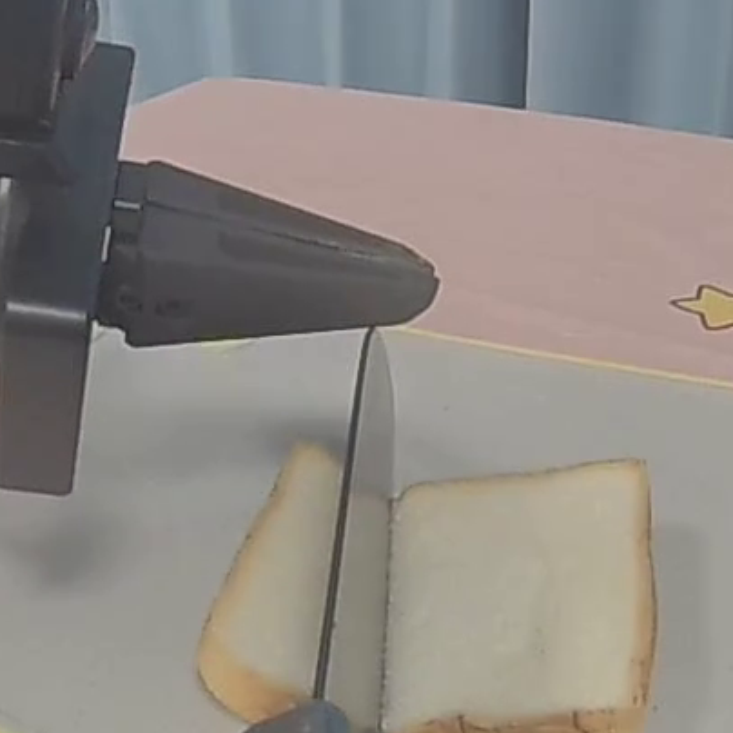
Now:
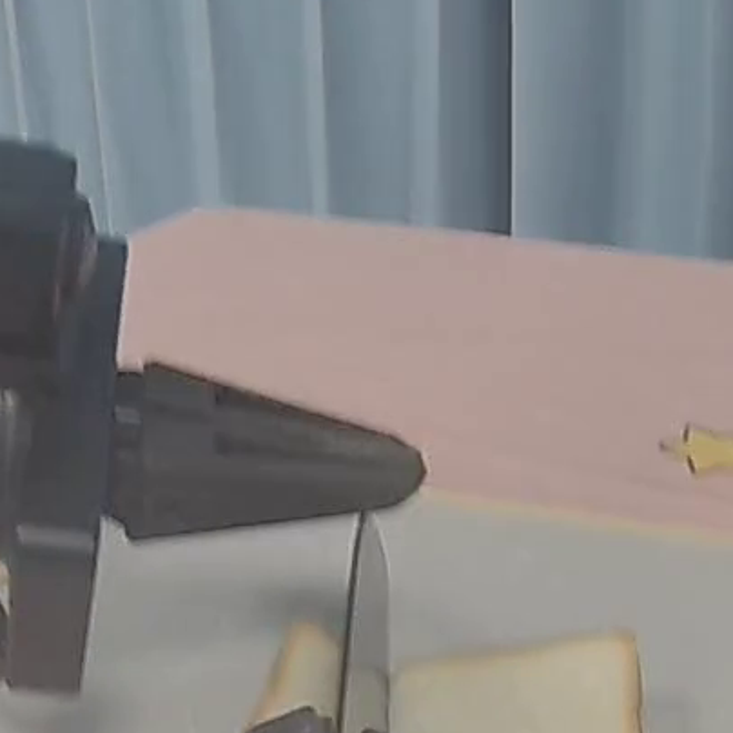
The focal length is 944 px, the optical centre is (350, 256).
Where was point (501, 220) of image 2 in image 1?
[516, 98]
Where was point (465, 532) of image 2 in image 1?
[473, 367]
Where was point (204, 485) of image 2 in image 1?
[206, 284]
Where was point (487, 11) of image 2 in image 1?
out of view
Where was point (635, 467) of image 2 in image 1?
[647, 319]
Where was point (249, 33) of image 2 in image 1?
out of view
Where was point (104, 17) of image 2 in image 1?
out of view
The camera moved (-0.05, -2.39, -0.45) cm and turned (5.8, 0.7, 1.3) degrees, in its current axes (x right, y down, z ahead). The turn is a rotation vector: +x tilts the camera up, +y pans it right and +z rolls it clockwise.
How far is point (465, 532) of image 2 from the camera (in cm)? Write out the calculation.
Match in image 1: (473, 367)
Lens distortion: small
Without the rotation = (473, 367) rotated by (-5.8, -0.7, -1.3) degrees = (467, 462)
Parallax in y = 462 - 532 = -70 px
Pixels from centre = 462 - 256 = 206 px
Depth = (focal length × move down - pixels from centre × move ahead) / parallax = (944 × (-2.39) - 206 × (-0.45)) / (-70) = (-2256.16 - (-92.7)) / (-70) = -2163.46 / (-70) = 30.9 cm
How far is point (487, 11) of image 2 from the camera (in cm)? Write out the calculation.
Match in image 1: out of view, so can't triangulate
Estimated depth ≈ 103.0 cm
